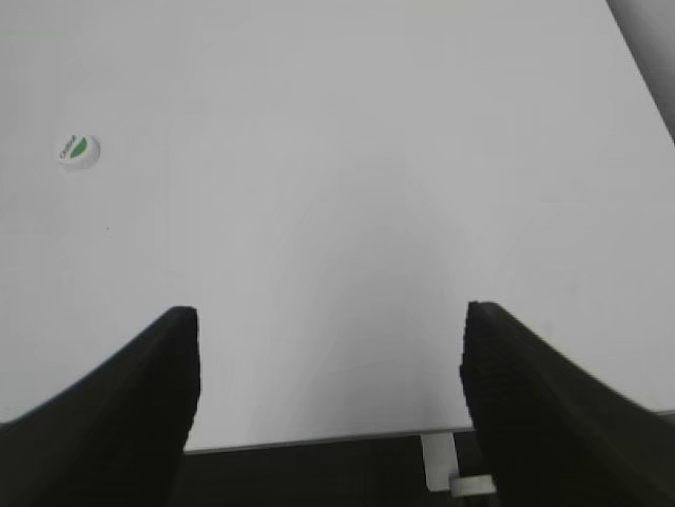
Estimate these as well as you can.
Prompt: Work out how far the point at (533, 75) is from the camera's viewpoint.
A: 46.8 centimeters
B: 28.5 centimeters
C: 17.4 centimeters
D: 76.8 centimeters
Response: A

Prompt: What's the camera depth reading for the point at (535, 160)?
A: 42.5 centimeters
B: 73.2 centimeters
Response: A

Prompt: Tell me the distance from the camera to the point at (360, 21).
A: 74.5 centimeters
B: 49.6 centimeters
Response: B

